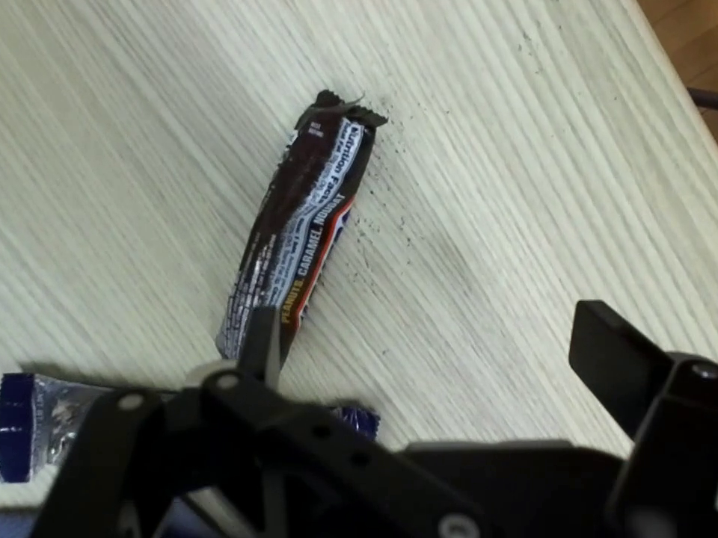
<question>The surface at (338, 362) vs the brown-wrapped bar located at (302, 225): how much deeper into the scene is the first, in centimetres? Number only.</question>
<answer>3.3</answer>
<question>Camera-to-surface at (621, 209) range, in centimetres? Number only.</question>
<answer>25.1</answer>
<question>please estimate depth for the surface at (92, 93)
(in centimetres) Number only.</question>
<answer>22.2</answer>
<question>Would you say the surface at (1, 285) lies more than 9.8 cm from where the camera is?</question>
<answer>yes</answer>
<question>How far into the scene is the surface at (50, 25), counting from the camera, in centimetres? Number only.</question>
<answer>21.6</answer>
<question>How far from the camera would you say the surface at (437, 237) is, in centimetres? Number only.</question>
<answer>24.6</answer>
